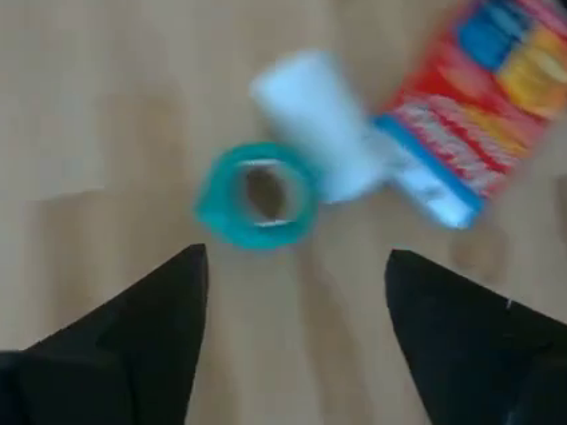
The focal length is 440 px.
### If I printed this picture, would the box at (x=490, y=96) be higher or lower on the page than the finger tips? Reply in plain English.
In the picture, the box at (x=490, y=96) appears higher than the finger tips.

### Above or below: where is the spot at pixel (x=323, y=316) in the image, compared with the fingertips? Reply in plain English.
In the image, the spot at pixel (x=323, y=316) is below the fingertips.

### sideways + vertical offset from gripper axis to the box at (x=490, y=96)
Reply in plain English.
To center the box at (x=490, y=96) on the tool axis, the gripper moves 10.7 cm to the right and 2.5 cm up.

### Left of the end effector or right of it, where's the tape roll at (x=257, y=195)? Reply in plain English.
To line up with the tape roll at (x=257, y=195), the gripper must shift left.

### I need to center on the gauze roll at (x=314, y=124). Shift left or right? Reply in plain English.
Relative to my fingers, the gauze roll at (x=314, y=124) is on my right.

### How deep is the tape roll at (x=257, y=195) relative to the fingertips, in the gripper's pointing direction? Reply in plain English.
For the fingertips to be even with the tape roll at (x=257, y=195), the arm must advance 10.7 cm.

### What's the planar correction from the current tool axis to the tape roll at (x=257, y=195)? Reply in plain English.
Aligning the claw with the tape roll at (x=257, y=195) in the tool frame takes 1.1 cm to the left and 2.2 cm down.

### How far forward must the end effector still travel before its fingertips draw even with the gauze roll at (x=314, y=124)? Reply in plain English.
The gauze roll at (x=314, y=124) lies ahead of the gripper tips, along the gripper axis, by 9.6 cm.

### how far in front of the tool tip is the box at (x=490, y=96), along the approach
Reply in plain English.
In the gripper's forward direction, the gap from the tips to the box at (x=490, y=96) measures 12.5 cm.

